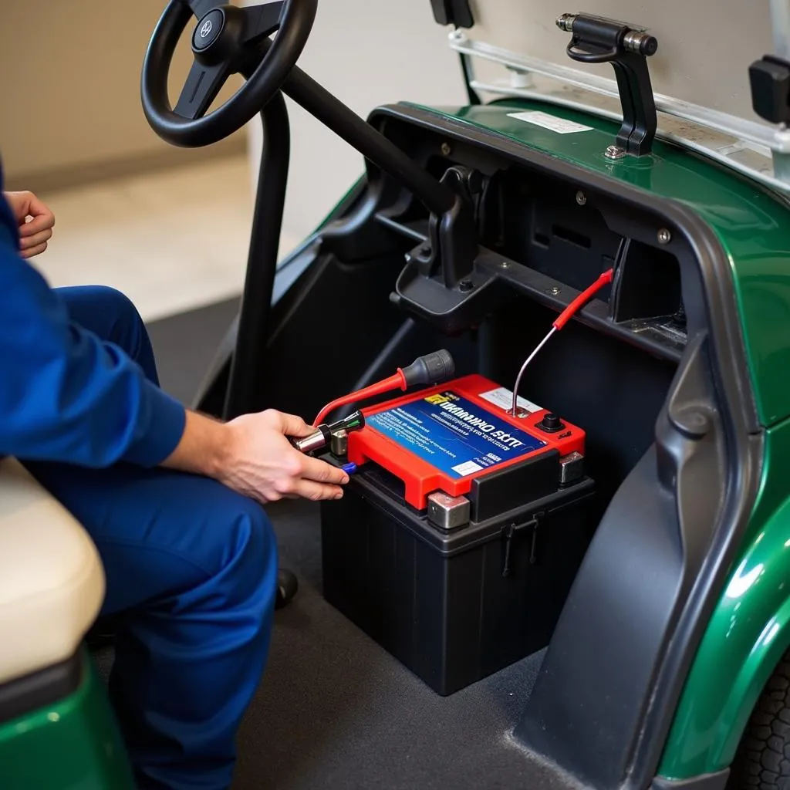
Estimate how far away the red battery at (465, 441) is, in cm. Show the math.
Opposite edges: (349, 458), (583, 431)
Actual size ~ 31.7 cm
Apparent size = sqrt((583 - 349)**2 + (458 - 431)**2) = 236 px
Focal length ~ 1070 px
Depth = focal length * actual size / apparent size = 1070 * 31.7 / 236 = 143.7 cm
